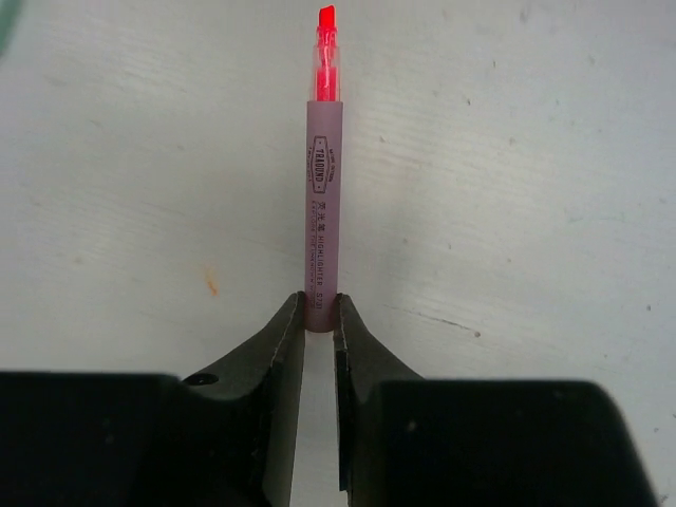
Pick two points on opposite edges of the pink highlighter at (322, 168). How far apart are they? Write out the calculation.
Actual size ≈ 1.1 cm
Opposite edges: (306, 168), (340, 169)
Size in the image = sqrt((340 - 306)^2 + (169 - 168)^2) = 34 px
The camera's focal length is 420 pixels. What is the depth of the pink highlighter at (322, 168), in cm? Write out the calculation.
Depth = focal length * actual size / size in the image = 420 * 1.1 / 34 = 13.6 cm
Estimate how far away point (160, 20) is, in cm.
17.2
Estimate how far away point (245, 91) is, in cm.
17.3
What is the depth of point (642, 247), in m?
0.170
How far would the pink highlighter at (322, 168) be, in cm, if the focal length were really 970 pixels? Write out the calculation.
Depth = focal length * actual size / size in the image = 970 * 1.1 / 34 = 31.4 cm
